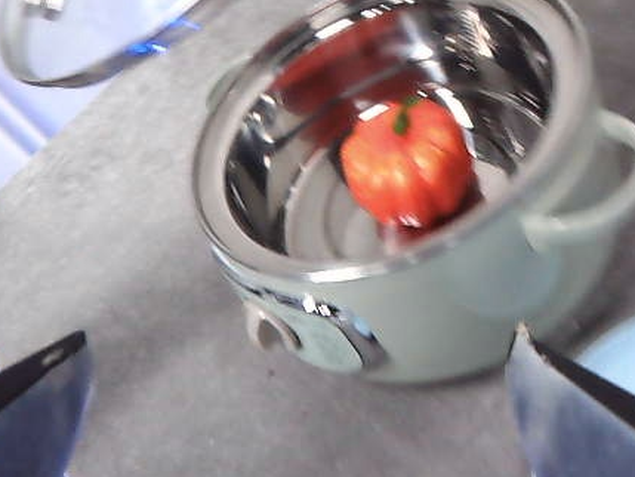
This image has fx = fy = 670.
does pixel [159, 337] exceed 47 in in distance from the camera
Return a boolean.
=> False
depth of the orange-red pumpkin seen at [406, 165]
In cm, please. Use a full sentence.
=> The orange-red pumpkin seen at [406, 165] appears at a camera distance of 38.5 cm.
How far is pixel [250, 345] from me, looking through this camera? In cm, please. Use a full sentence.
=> In this image, the depth of pixel [250, 345] is roughly 48.7 cm.
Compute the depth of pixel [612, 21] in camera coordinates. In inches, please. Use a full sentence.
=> Pixel [612, 21] appears at a camera distance of 20.5 in.
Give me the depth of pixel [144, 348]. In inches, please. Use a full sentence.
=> From the lens, pixel [144, 348] is about 20.8 in away.
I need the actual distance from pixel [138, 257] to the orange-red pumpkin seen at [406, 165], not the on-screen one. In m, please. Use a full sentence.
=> Going straight from pixel [138, 257] to the orange-red pumpkin seen at [406, 165] covers 0.303 m.
